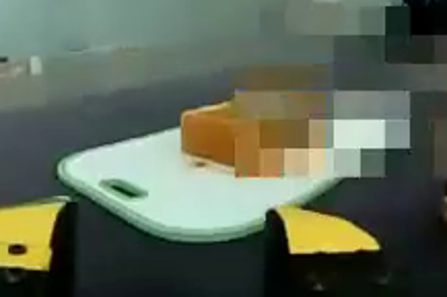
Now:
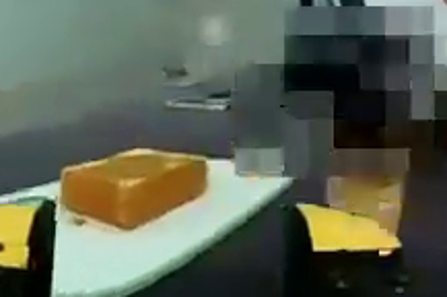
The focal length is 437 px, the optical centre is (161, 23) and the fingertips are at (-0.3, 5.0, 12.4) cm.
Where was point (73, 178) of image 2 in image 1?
[192, 121]
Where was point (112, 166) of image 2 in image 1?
[230, 109]
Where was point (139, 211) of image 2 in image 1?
[254, 155]
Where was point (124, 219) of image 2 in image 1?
[239, 162]
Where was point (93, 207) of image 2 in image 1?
[212, 149]
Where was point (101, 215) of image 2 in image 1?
[219, 157]
